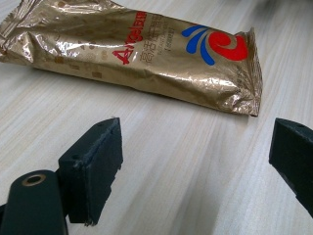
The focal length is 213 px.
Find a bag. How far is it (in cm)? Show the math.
Position in the image: (132, 54)
Opposite edges: (1, 23), (262, 74)
Apparent span = sqrt((262 - 1)**2 + (74 - 23)**2) = 266 px
Physical span ~ 19.7 cm
Depth = focal length * physical span / apparent span = 213 * 19.7 / 266 = 15.8 cm
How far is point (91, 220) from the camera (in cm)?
6.8
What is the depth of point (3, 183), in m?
0.119
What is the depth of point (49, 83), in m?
0.159
